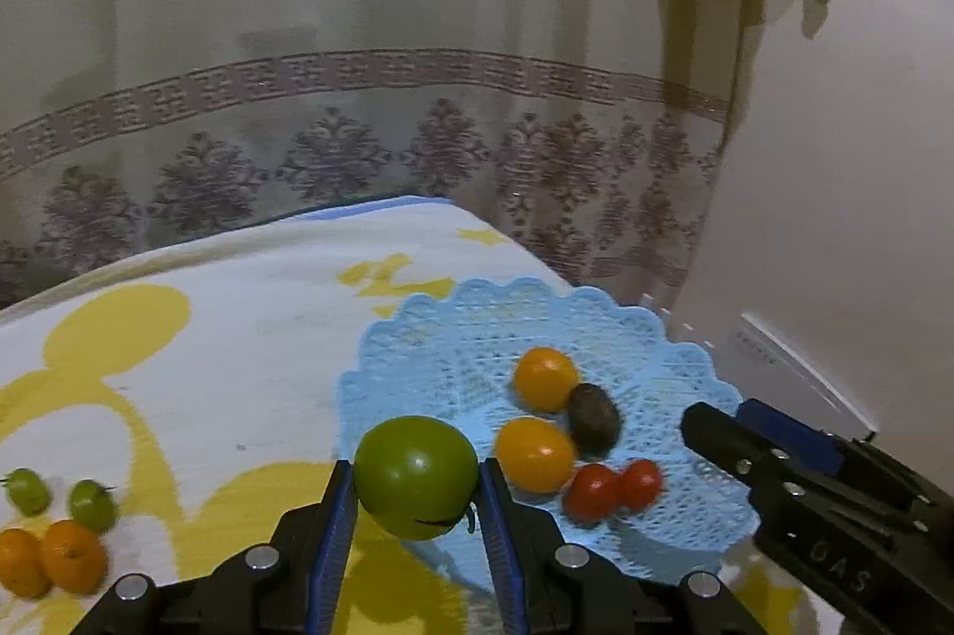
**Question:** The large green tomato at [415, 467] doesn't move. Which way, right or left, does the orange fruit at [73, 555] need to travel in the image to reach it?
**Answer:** right

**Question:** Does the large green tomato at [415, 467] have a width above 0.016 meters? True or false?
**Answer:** True.

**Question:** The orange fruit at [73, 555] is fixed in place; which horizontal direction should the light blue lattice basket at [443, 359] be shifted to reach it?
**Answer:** left

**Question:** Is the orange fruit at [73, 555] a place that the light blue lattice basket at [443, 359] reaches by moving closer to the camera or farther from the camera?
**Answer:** closer

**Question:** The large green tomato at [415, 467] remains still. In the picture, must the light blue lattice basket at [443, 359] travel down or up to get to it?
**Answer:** down

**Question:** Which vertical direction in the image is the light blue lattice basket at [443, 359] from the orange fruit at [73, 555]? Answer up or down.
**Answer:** up

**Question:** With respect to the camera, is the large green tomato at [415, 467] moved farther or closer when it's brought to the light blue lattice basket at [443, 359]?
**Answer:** farther

